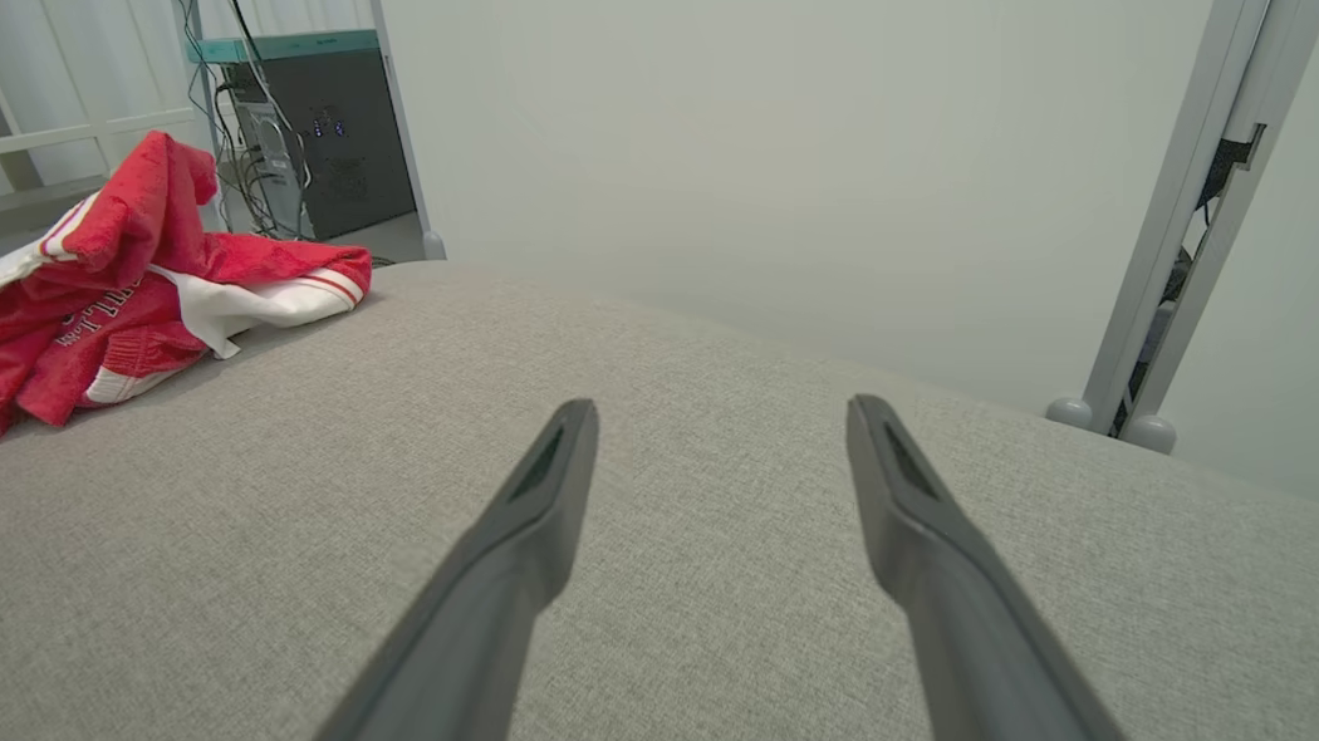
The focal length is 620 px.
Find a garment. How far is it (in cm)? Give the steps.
Position in the image: (97, 325)
Endpoints: (79, 203), (153, 387)
Size in the image = √((153 - 79)² + (387 - 203)²) = 198 px
True size ≈ 10.9 cm
Distance = focal length · true size / size in the image = 620 · 10.9 / 198 = 34.1 cm
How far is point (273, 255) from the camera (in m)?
0.413
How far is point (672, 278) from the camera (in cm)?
75.1
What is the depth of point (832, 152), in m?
0.587
